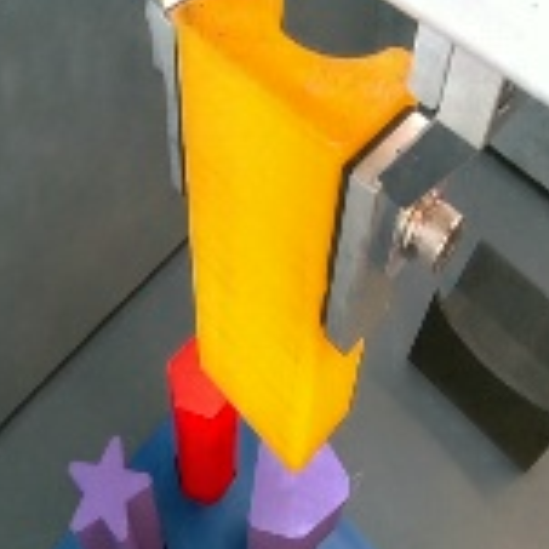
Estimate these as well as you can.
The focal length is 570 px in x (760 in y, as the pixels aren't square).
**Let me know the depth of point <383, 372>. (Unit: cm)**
50.7 cm.

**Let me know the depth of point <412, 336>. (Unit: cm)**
52.8 cm.

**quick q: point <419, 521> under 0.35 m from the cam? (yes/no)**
No.

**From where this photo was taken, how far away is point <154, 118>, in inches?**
20.6 in.

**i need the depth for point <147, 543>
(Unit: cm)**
33.2 cm.

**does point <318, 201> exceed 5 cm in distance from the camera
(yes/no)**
Yes.

